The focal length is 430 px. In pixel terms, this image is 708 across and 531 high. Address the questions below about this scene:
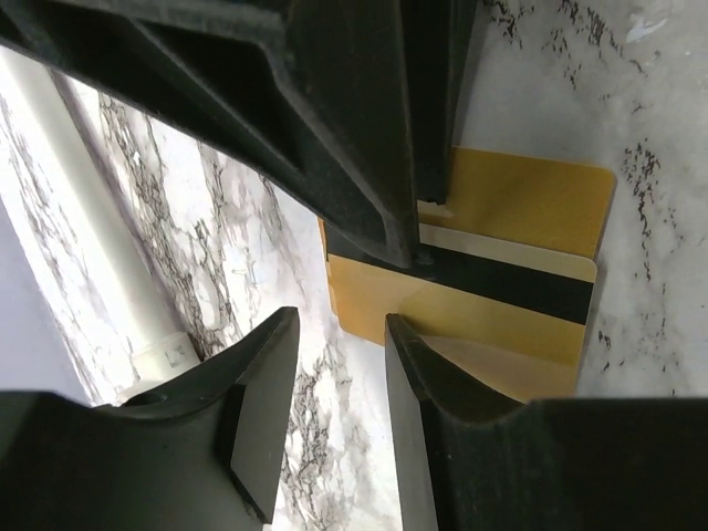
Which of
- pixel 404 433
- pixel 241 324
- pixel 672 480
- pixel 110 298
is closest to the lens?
pixel 672 480

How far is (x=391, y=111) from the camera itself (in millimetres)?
65

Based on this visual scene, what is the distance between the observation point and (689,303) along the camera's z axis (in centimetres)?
9.7

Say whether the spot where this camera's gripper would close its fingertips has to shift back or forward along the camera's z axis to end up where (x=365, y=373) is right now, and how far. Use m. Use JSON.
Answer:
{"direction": "forward", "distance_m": 0.028}

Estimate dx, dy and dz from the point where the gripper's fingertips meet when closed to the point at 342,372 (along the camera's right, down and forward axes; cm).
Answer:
(0.0, 2.5, 3.7)

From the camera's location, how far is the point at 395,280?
0.14m

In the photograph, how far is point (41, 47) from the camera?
0.243 feet

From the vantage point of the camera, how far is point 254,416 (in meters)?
0.09

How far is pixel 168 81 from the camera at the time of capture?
8.3 centimetres

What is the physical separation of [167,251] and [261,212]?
95 millimetres

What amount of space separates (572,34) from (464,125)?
0.102 ft

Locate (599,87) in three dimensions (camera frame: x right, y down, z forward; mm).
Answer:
(53, -40, 93)

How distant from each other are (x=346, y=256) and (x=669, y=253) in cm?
9.3

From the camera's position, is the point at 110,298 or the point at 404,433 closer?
the point at 404,433

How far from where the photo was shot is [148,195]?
0.772 ft

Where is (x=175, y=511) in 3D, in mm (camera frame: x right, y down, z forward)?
(-26, 34, 60)

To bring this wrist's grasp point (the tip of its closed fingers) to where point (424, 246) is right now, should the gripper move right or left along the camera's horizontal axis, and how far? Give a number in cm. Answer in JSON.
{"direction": "right", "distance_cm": 2.7}

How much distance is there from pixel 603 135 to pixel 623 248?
0.088 feet

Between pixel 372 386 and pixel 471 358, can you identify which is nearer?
pixel 471 358

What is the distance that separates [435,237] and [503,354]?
0.133 ft

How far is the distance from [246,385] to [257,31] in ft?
0.21

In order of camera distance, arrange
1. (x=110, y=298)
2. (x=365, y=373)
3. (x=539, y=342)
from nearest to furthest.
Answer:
1. (x=539, y=342)
2. (x=365, y=373)
3. (x=110, y=298)

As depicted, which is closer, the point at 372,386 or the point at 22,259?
the point at 372,386

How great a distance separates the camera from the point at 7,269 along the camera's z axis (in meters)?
0.45

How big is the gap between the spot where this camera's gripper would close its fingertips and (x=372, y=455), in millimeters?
80

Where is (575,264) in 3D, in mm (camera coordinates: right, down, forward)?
(54, -1, 107)

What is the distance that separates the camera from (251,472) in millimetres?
89
